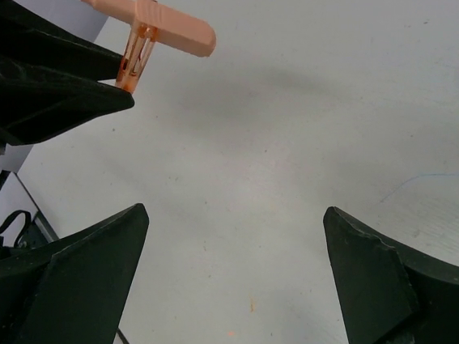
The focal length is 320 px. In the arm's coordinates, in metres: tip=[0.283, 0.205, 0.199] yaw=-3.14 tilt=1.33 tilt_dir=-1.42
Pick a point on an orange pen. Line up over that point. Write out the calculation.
Orange pen: pixel (155, 23)
Where the gripper would land: (342, 262)
Offset right in the image ≈ -0.030 m
Offset up in the image ≈ 0.100 m
Image right, in the arm's axes = (cos(yaw), sin(yaw)) = (cos(-3.14), sin(-3.14)) = (-1.000, -0.002)
Image up, in the arm's axes = (-sin(yaw), cos(yaw)) = (0.002, -1.000)
Move = offset right × image right + offset up × image up = -0.030 × (-1.000, -0.002) + 0.100 × (0.002, -1.000) = (0.030, -0.100) m
Goal = tip + move = (0.283, 0.205) + (0.030, -0.100) = (0.313, 0.105) m
Distance to move = √(0.030² + (-0.100)²) = 0.104 m
Lined up before moving (within 0.02 m)? 0.104 ≥ 0.02, so no
